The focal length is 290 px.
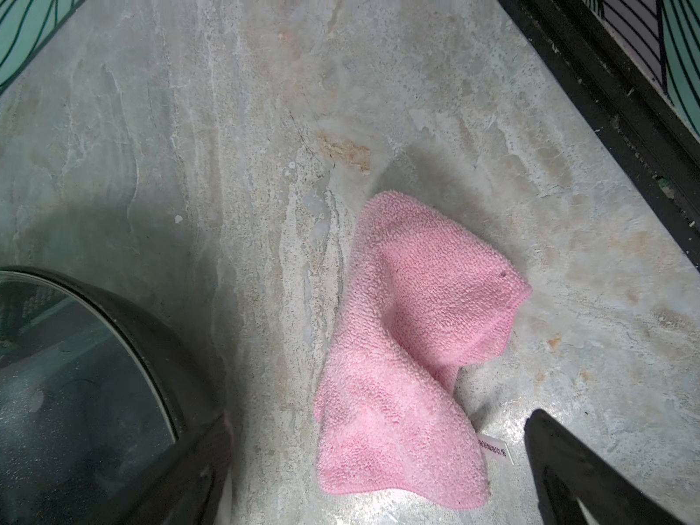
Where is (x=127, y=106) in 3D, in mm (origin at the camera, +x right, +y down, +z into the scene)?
(-219, -145, 311)

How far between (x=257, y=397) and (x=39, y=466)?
238 millimetres

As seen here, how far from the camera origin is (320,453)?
20.2 cm

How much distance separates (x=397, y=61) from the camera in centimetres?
23.1

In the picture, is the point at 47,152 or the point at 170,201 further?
the point at 47,152

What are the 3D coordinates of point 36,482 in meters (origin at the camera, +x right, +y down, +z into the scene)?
(-0.299, 0.197, 0.311)

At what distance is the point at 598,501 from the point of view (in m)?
0.060

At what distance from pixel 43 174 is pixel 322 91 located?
0.320 m

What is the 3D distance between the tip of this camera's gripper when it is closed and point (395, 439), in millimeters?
109

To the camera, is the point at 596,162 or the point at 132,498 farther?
the point at 596,162

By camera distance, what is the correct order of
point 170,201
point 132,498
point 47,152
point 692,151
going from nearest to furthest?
point 132,498 < point 692,151 < point 170,201 < point 47,152

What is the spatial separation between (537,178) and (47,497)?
1.670 ft

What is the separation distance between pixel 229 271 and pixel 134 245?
4.26 inches

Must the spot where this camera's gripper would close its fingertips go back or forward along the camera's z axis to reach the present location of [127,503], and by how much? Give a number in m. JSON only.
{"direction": "back", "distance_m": 0.026}

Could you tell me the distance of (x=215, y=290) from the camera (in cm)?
27.4

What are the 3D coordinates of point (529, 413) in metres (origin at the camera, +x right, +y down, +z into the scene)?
(0.126, 0.098, 0.197)

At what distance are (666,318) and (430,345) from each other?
0.154 meters

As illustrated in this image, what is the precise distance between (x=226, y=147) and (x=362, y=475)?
270 mm

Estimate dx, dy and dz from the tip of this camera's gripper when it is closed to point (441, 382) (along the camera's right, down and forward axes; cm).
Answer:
(5.5, 2.7, 10.5)

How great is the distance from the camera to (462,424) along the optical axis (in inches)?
7.17

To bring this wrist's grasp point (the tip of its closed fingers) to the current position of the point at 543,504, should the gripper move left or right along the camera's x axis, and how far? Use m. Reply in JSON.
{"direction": "right", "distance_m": 0.047}

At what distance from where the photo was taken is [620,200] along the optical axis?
184 millimetres

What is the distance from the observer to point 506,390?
0.202 meters

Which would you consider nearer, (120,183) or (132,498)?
(132,498)

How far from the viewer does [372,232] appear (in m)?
0.191

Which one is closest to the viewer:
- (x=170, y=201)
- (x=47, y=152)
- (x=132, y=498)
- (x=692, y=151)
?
(x=132, y=498)

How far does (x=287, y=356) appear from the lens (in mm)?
252
